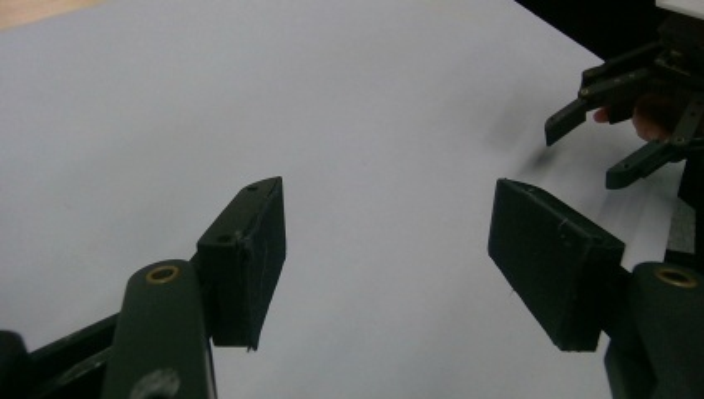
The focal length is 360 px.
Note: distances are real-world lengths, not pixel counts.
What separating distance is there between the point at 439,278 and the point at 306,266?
0.305 ft

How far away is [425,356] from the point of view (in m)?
0.221

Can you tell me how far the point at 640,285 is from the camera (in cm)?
6.3

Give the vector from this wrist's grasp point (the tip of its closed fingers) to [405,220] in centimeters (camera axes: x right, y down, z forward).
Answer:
(3.0, 1.3, 15.7)

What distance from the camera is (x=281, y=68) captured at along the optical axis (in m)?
0.313

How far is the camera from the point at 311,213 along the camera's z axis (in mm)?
250

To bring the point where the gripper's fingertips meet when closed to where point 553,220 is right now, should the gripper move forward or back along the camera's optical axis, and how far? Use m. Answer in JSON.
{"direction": "back", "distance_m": 0.033}

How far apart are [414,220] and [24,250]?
236mm

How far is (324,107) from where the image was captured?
11.99 inches

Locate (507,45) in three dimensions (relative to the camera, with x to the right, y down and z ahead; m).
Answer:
(0.189, -0.187, 0.436)

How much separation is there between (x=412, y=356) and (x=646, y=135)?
28.2cm

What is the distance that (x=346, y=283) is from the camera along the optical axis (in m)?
0.231

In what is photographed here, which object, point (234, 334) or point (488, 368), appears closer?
point (234, 334)

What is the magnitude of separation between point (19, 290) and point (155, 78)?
0.543ft

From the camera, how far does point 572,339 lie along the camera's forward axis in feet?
0.245

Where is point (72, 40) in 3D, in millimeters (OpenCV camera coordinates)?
(-210, -119, 269)

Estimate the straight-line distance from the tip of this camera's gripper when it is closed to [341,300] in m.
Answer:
0.129

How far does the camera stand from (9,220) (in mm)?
197

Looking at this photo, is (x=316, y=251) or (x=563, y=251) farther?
(x=316, y=251)

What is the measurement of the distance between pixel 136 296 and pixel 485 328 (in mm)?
230

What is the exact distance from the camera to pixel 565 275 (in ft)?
0.245

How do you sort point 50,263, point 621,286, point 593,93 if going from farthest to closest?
point 593,93, point 50,263, point 621,286

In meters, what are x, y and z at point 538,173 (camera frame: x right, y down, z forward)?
(0.174, -0.024, 0.335)

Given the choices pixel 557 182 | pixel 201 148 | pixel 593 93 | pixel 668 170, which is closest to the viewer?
pixel 201 148

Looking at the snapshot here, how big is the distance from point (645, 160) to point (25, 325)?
38.2 centimetres

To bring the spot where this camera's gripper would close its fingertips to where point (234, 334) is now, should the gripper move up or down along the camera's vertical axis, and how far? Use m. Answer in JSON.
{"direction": "down", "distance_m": 0.026}

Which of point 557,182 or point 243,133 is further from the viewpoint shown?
point 557,182
